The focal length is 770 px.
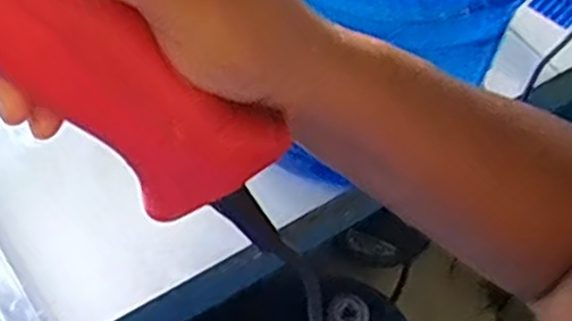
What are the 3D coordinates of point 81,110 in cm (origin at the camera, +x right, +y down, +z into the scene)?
(-6.4, -1.6, 24.0)

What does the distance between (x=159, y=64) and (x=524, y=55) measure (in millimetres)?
680

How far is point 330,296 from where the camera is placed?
1041 mm

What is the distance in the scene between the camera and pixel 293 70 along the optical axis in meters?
0.251

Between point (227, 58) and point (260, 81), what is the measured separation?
16 millimetres

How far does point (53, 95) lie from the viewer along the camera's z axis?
234 millimetres

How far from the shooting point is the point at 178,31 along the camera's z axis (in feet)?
0.739

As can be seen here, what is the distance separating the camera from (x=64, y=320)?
62.7 cm

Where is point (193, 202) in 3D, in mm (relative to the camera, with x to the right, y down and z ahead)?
(-34, 15, 281)

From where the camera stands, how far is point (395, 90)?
0.298 m

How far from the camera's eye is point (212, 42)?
23.0cm

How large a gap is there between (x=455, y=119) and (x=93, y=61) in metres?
0.162

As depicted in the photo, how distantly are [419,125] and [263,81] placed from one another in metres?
0.094

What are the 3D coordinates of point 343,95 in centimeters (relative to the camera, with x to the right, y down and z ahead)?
(2.0, -2.3, 28.4)

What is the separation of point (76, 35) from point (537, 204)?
22.2cm

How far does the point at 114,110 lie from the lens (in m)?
0.241

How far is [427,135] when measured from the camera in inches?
12.69
